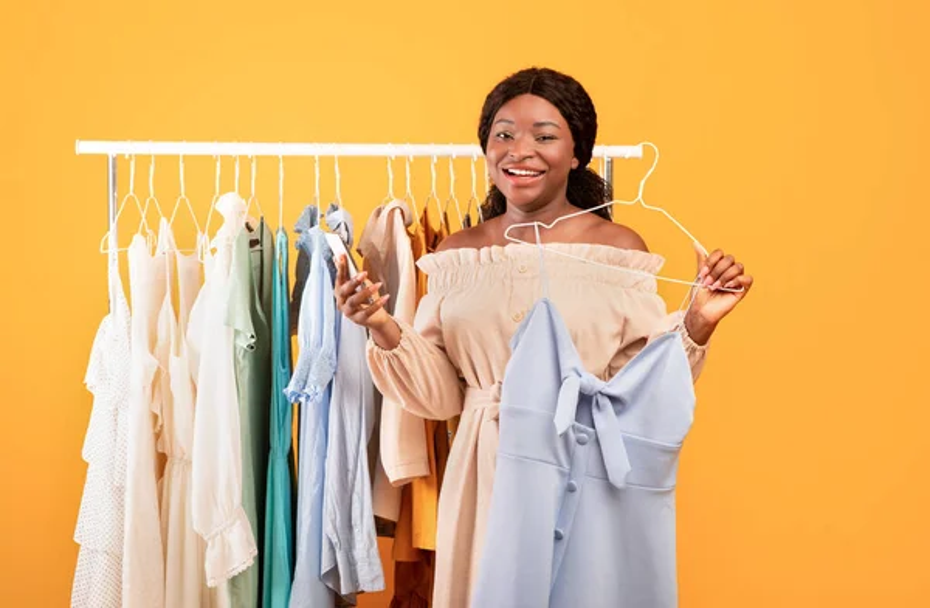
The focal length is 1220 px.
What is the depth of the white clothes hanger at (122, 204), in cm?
300.6
